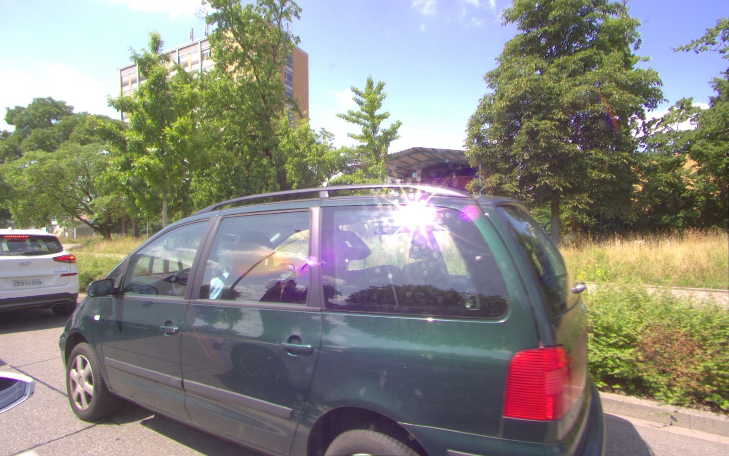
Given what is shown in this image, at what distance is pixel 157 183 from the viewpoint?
8153mm

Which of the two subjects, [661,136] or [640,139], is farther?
[640,139]

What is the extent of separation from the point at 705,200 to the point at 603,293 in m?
16.5

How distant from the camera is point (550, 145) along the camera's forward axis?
1317 cm

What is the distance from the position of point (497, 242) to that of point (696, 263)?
1122 cm

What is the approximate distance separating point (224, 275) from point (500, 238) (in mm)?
1969

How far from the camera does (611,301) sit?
3.91m

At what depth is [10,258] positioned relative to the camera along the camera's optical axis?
239 inches

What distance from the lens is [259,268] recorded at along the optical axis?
8.72 feet

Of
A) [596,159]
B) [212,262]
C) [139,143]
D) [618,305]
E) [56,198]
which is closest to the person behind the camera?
[212,262]

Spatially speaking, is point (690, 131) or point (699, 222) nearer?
point (690, 131)

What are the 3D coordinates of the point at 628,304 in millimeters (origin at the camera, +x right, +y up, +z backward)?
(2673, -680, -3777)

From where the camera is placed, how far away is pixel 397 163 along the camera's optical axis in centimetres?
4552

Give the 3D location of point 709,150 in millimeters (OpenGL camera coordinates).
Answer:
(13847, 3257, -14966)

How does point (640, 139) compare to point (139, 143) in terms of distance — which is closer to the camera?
point (139, 143)

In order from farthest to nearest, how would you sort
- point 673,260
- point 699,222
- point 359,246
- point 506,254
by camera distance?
point 699,222 > point 673,260 > point 359,246 > point 506,254

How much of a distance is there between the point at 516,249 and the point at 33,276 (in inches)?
313

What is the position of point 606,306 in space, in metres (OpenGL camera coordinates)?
(2.64, -0.75, -4.08)

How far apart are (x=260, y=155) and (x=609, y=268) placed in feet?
63.8

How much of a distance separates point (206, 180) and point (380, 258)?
2142 cm

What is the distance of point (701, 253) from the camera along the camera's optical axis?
10.3 meters

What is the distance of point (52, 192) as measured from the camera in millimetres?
26241

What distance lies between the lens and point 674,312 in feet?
11.5
